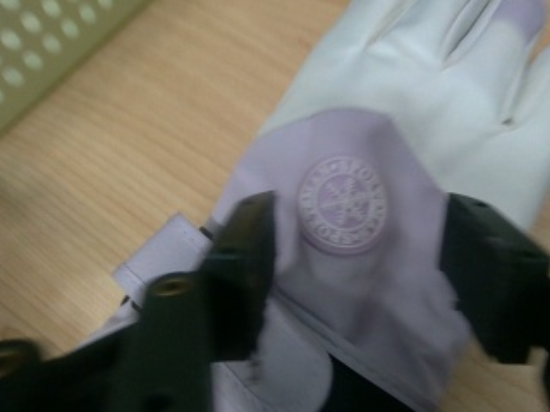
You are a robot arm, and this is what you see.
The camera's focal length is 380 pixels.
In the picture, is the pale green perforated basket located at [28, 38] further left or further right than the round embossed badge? Left.
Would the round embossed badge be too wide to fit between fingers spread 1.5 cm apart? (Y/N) Y.
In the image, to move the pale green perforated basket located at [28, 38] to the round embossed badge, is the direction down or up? Down.
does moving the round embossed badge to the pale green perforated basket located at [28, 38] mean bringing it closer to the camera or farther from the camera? Farther.
